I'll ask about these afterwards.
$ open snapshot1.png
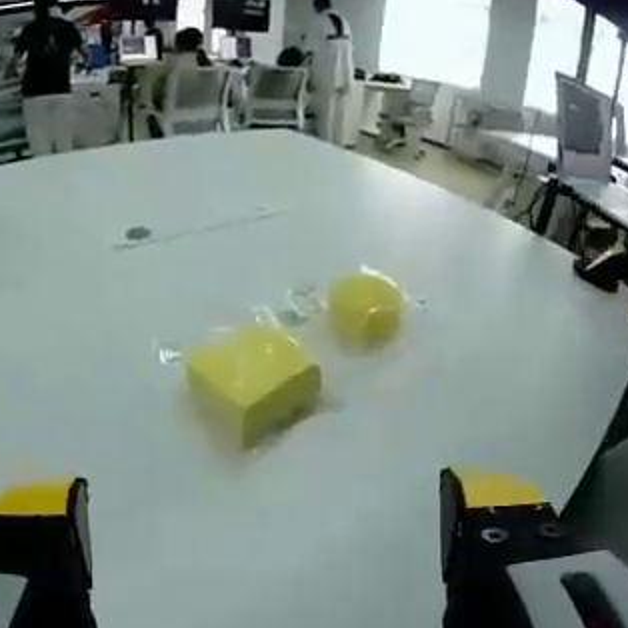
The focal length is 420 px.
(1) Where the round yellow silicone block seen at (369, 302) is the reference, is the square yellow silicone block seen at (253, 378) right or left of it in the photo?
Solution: left
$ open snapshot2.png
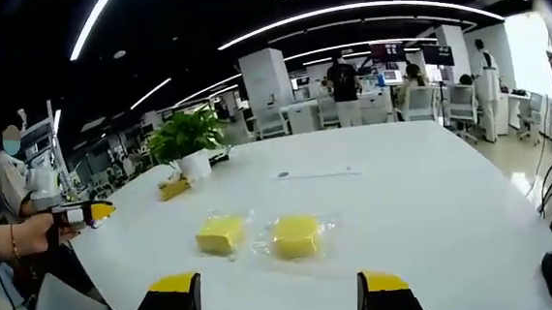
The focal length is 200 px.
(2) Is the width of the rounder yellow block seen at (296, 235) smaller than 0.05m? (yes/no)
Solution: No.
